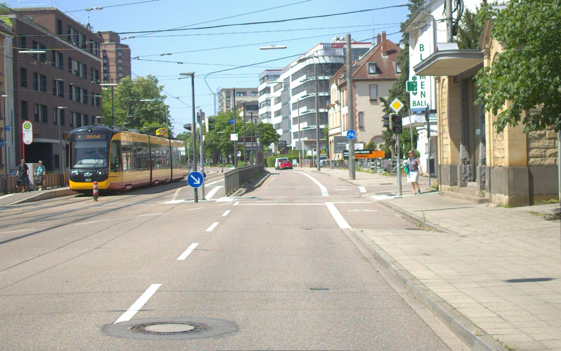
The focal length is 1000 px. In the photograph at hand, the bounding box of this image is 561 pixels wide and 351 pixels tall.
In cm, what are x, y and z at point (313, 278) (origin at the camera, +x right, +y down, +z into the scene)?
(45, 138, 1301)

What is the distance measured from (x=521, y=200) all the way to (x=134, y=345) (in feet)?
62.6

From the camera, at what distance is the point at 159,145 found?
62160 mm

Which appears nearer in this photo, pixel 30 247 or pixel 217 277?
pixel 217 277

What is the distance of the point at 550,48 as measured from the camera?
1939cm

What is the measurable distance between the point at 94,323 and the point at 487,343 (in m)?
3.77

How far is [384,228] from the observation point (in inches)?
892

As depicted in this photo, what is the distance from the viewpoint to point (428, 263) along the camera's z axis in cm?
1403

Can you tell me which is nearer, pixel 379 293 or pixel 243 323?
pixel 243 323

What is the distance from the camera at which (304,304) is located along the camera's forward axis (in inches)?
424

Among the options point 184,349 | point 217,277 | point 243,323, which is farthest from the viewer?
point 217,277

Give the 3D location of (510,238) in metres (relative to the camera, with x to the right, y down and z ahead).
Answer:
(4.12, 1.18, 17.78)

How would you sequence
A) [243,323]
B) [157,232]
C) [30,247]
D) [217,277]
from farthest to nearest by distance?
1. [157,232]
2. [30,247]
3. [217,277]
4. [243,323]

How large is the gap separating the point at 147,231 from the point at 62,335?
42.7 feet

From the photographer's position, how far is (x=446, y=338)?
345 inches

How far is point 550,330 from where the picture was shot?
837 centimetres

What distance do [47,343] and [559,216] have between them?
1644 cm

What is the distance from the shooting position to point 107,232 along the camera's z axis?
22.2 meters

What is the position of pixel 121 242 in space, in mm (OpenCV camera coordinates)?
(-3040, 1346, 19303)

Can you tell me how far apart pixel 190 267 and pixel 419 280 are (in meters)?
3.74

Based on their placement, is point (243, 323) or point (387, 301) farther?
point (387, 301)

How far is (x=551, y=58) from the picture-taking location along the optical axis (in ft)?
63.8

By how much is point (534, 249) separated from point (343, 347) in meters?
7.98
